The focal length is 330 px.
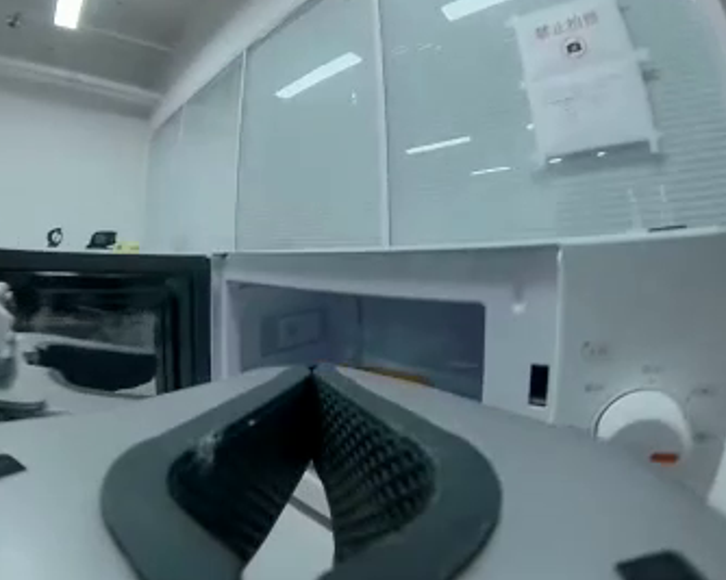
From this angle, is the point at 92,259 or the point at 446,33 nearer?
the point at 92,259

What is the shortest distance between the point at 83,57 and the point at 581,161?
4.20 metres

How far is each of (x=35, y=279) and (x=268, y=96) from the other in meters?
1.67

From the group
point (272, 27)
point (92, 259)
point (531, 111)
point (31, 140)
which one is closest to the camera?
point (92, 259)

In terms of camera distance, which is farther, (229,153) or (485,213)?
(229,153)

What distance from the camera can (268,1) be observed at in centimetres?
146.3

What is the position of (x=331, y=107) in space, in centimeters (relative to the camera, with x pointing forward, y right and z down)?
(124.5, -12.1, -77.0)

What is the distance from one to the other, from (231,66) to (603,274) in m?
2.41

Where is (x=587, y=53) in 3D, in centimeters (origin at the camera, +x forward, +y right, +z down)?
(66.7, 64.3, -58.9)

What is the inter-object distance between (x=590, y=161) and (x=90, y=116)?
4.11 meters

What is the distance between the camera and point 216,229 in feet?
6.27

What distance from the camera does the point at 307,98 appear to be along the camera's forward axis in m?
1.33

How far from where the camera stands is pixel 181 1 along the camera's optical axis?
2035 mm

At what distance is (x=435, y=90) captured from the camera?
37.63 inches

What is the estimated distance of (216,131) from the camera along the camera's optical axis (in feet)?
6.21

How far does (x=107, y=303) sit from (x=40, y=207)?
350.8cm

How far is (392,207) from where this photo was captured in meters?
1.12

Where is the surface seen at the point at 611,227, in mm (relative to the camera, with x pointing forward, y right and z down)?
(739, 631, -124)

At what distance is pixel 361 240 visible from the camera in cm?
121.2

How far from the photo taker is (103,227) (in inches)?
107.47

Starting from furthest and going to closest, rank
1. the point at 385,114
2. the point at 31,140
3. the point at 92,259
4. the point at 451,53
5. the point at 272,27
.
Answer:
1. the point at 31,140
2. the point at 272,27
3. the point at 385,114
4. the point at 451,53
5. the point at 92,259

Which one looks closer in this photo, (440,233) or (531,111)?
(531,111)

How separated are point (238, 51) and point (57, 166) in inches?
92.63
